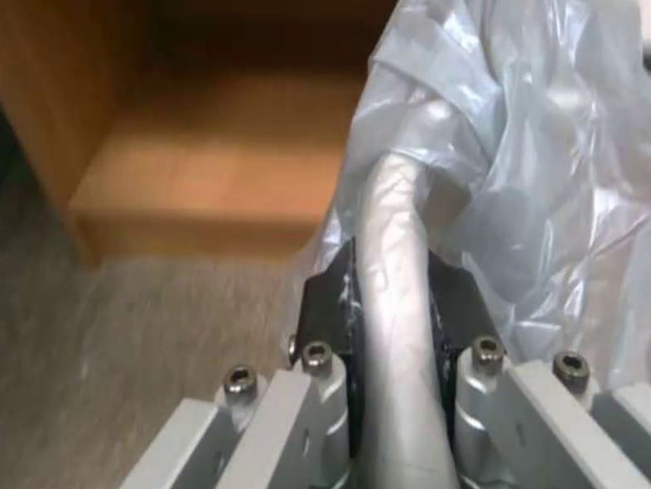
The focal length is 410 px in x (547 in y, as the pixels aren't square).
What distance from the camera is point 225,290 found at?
42.6cm

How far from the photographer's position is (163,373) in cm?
38.2

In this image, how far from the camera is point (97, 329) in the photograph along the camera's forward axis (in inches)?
15.83

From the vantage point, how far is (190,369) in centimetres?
38.5

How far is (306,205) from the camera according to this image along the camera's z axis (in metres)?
0.40

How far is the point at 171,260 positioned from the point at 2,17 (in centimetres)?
20.6

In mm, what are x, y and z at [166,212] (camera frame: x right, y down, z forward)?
(-151, -23, 397)

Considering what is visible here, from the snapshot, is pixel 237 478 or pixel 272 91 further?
pixel 272 91

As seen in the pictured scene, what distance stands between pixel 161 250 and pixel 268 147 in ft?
0.46

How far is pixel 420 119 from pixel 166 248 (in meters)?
0.36

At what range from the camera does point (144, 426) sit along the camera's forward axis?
36.0cm

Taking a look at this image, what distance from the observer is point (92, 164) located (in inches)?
16.44

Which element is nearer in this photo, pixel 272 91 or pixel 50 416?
pixel 50 416

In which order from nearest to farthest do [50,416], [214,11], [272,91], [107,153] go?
[50,416]
[107,153]
[272,91]
[214,11]

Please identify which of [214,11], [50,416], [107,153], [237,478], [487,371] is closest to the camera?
[237,478]

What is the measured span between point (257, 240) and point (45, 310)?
211 mm

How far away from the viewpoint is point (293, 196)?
40.7 cm

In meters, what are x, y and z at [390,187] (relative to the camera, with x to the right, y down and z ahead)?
(0.022, -0.014, 0.132)

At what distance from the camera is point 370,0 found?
54.8 centimetres

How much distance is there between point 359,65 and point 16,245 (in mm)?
421

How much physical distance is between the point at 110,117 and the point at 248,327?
0.749ft

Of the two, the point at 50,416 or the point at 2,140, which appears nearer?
the point at 50,416

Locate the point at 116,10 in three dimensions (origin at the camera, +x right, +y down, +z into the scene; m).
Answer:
(-0.226, -0.191, 0.446)
